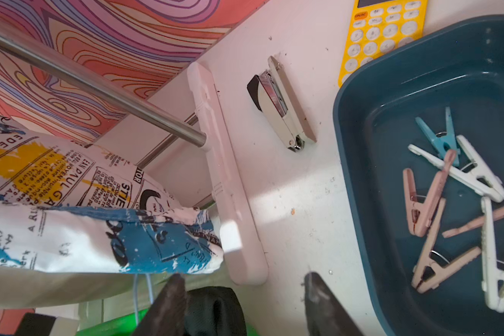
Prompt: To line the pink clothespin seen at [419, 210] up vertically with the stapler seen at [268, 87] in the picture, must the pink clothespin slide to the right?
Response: no

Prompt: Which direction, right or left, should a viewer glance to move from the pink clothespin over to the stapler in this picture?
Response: left

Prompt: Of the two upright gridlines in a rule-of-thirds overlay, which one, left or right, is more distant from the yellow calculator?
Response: left

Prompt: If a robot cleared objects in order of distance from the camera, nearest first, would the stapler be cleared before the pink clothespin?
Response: no

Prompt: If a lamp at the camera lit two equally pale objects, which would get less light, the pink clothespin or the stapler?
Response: the stapler

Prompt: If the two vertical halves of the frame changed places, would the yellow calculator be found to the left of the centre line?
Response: yes

